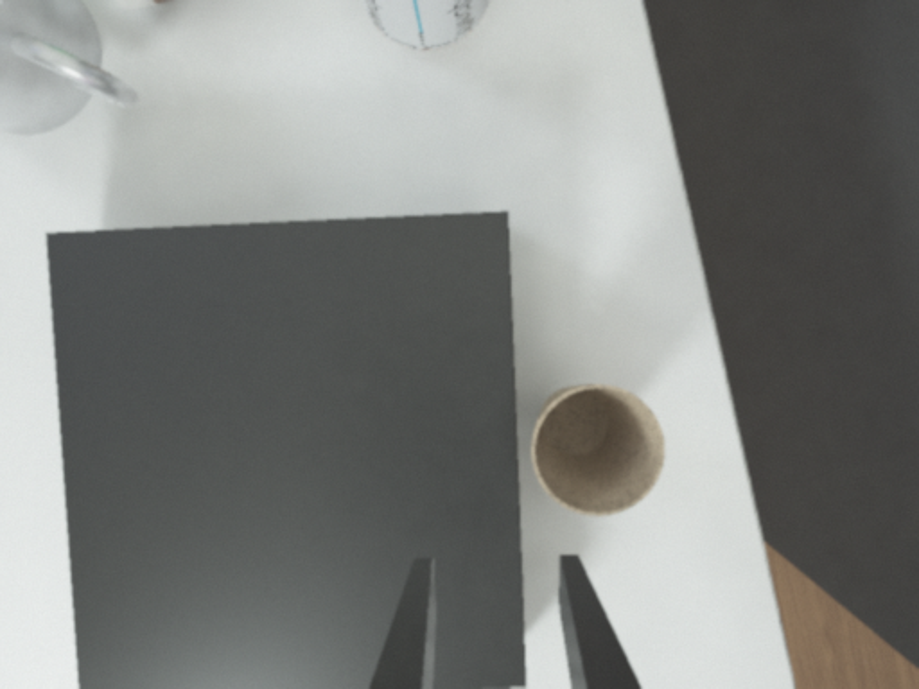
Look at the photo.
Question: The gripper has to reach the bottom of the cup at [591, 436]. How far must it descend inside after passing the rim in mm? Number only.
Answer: 73

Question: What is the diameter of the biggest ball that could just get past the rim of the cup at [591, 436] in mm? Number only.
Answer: 52

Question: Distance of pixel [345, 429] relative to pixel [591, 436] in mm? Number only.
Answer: 126

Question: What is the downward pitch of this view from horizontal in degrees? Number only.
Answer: 87

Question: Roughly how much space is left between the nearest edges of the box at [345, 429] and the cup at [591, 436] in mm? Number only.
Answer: 8

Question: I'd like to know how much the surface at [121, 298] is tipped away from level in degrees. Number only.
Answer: 0

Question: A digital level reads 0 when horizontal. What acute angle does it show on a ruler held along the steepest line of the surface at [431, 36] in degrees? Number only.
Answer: 90

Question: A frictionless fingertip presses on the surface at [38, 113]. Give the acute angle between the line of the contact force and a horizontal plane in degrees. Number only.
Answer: 3

